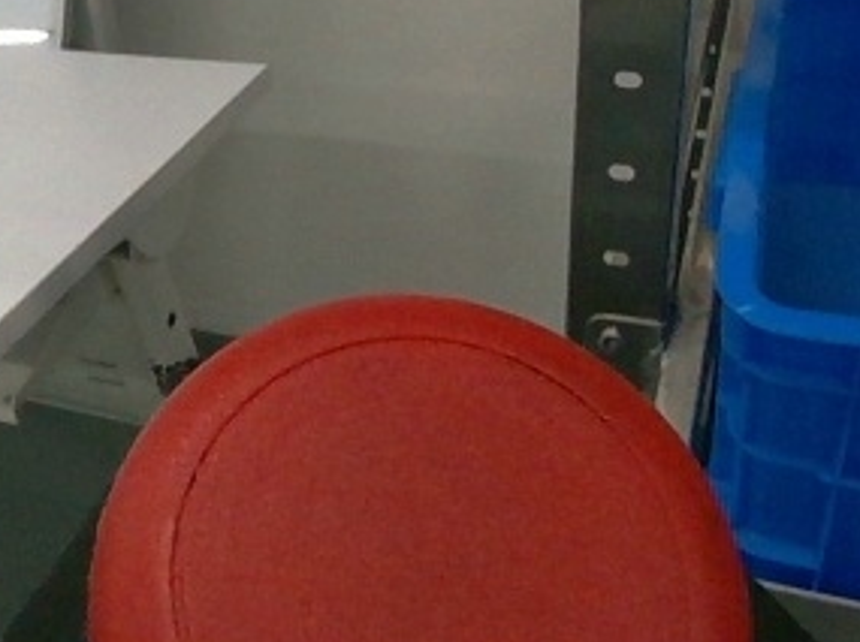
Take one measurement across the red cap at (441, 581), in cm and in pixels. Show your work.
True size ≈ 3.8 cm
Opposite edges: (92, 581), (746, 581)
Size in pixels = 746 − 92 = 654 px
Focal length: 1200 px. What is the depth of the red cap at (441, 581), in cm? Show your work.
Depth = focal length × true size ÷ size in pixels = 1200 × 3.8 ÷ 654 = 7.0 cm
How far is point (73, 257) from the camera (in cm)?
90.6
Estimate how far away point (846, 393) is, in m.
0.448
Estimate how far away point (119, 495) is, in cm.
7.4
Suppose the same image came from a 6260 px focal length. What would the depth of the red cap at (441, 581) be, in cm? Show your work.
Depth = focal length × true size ÷ size in pixels = 6260 × 3.8 ÷ 654 = 36.4 cm
